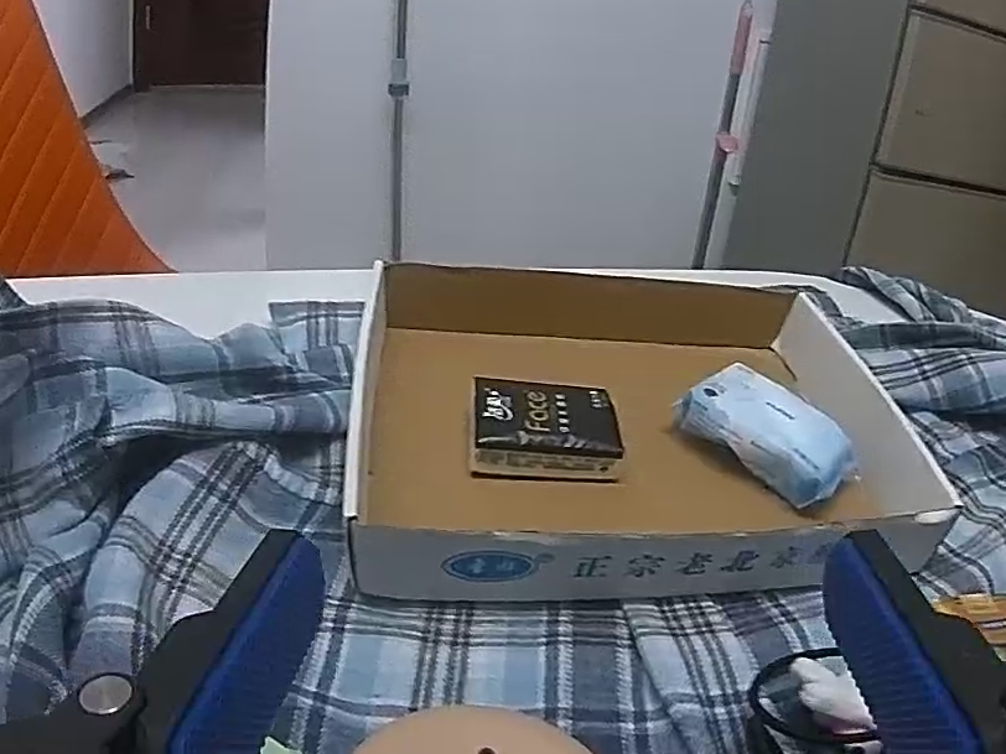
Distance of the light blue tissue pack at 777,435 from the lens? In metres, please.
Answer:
0.329 m
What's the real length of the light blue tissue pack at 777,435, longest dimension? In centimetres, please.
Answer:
8.2 cm
